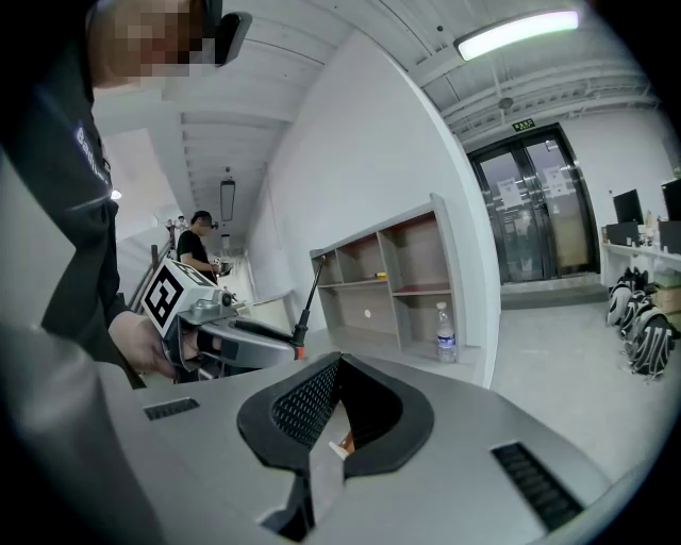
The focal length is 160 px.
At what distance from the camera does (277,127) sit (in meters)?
1.39

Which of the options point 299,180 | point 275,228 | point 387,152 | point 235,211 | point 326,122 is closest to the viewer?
point 387,152

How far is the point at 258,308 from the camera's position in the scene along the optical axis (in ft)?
4.34

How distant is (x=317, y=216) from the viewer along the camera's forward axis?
1.17 m

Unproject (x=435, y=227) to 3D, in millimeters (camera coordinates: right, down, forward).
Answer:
(366, -179, 576)

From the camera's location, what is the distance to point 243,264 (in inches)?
154.90

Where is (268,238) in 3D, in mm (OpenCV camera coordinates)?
(-1092, -491, 2216)

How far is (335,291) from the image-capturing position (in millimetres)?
1172

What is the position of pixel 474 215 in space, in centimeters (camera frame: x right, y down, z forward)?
(46.8, -20.4, 46.6)

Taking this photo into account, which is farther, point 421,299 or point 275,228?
point 275,228

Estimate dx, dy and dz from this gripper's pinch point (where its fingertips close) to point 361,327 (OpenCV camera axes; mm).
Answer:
(126, 310, 925)

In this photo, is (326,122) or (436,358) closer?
(436,358)

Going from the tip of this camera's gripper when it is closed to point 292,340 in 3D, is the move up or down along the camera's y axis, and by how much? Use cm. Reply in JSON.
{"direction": "down", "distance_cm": 2.2}

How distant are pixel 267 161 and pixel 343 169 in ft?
5.62

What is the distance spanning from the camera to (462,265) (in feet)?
1.70

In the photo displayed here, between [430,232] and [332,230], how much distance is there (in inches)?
25.08

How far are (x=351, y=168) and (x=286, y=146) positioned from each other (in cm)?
115.4

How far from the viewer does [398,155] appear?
2.008ft

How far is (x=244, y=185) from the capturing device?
218.7 centimetres

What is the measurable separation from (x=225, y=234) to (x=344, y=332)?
402.7 cm

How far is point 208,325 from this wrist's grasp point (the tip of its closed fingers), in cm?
13.5

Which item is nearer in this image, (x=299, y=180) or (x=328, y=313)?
(x=328, y=313)

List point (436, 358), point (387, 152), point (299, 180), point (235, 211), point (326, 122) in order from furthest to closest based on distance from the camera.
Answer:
point (235, 211)
point (299, 180)
point (326, 122)
point (387, 152)
point (436, 358)

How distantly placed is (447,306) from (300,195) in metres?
1.36

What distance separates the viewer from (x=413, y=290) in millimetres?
607

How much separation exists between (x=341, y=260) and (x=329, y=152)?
2.468ft

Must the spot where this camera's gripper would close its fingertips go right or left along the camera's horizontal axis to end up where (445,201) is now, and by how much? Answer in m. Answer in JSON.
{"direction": "right", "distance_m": 0.390}
